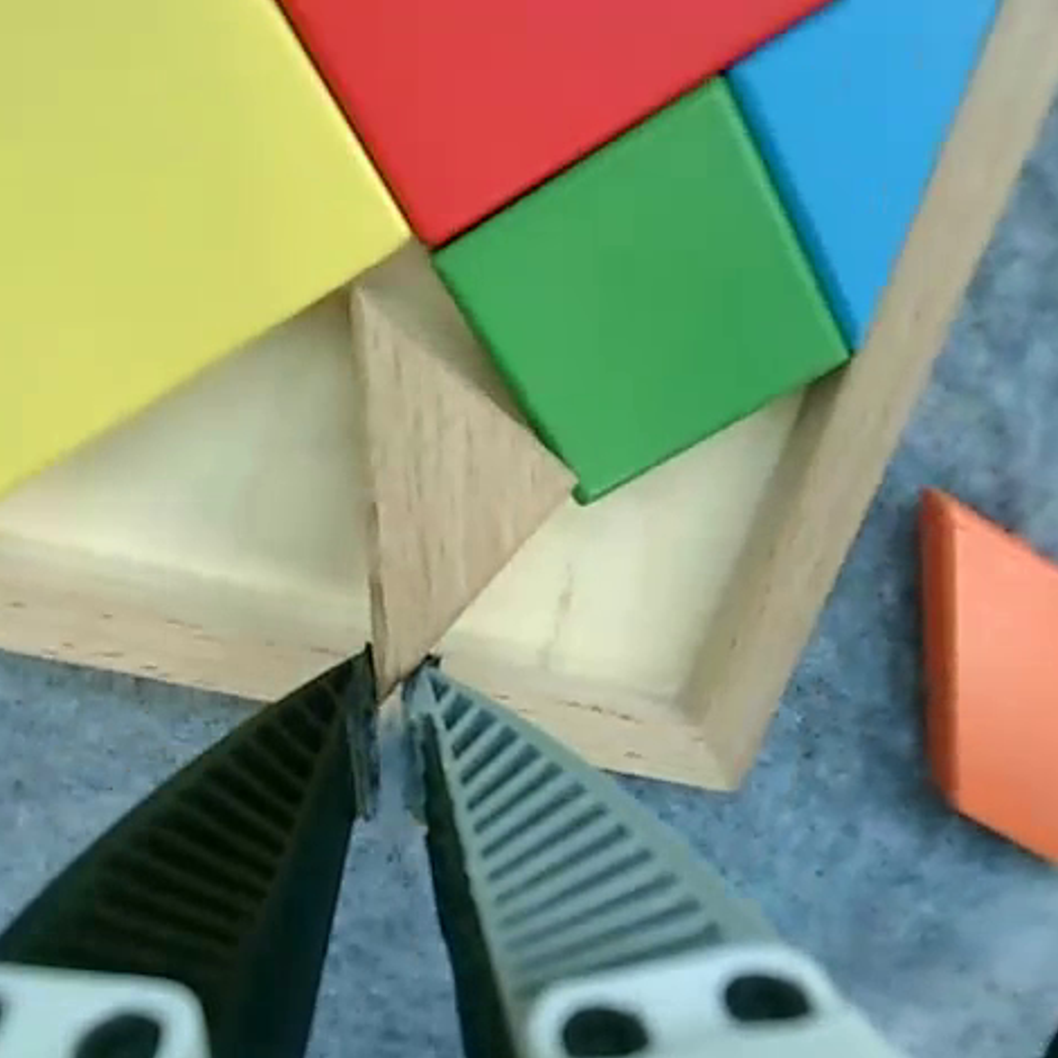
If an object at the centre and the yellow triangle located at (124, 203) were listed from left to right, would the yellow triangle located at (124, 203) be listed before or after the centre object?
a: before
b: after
a
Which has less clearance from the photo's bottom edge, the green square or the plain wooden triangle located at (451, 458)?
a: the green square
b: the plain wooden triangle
b
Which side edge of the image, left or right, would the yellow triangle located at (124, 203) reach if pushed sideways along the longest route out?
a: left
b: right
b
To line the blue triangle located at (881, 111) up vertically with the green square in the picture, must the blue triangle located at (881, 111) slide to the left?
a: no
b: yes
b
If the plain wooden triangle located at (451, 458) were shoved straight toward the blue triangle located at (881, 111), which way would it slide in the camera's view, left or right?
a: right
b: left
a
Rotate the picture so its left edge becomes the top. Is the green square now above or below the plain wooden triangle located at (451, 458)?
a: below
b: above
a
